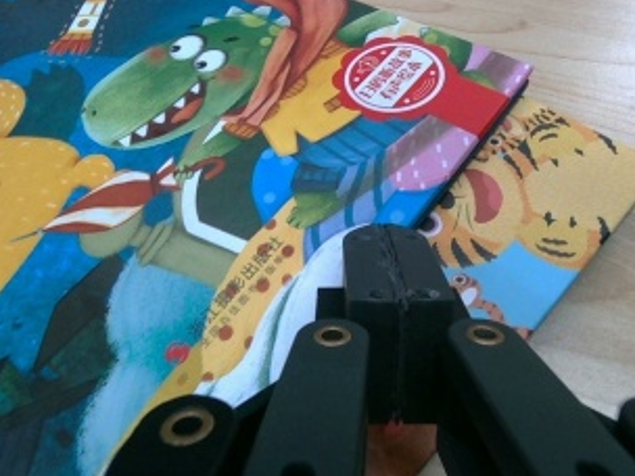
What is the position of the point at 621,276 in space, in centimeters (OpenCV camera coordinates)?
(8.8, 1.1, 12.6)

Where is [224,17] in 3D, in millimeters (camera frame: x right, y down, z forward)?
(-34, -81, 169)

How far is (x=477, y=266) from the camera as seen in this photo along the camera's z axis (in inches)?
4.43

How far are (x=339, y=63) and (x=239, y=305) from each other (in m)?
0.085

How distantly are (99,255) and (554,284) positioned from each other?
0.117 metres

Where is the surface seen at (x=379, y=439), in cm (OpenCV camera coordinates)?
(1.2, 3.8, 8.4)

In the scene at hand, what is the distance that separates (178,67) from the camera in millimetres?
158

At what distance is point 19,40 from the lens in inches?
7.22

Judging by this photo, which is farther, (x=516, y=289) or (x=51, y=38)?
(x=51, y=38)

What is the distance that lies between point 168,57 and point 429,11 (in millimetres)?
114

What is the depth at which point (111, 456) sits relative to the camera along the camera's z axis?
99 mm

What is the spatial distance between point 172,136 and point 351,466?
0.121 metres

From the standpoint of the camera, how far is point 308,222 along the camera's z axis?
120mm

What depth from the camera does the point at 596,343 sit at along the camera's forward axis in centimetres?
11.8

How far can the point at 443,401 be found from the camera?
7.2cm

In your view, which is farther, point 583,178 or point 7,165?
point 7,165

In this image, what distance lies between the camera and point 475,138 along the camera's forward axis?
124 millimetres

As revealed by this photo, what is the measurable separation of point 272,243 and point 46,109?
0.101 meters

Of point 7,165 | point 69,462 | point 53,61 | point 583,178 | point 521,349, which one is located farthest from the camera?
point 53,61

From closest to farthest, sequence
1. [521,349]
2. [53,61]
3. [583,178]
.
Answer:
1. [521,349]
2. [583,178]
3. [53,61]

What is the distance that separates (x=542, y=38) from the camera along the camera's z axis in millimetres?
177

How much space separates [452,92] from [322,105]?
0.039 metres

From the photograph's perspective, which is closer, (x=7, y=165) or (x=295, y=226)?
(x=295, y=226)
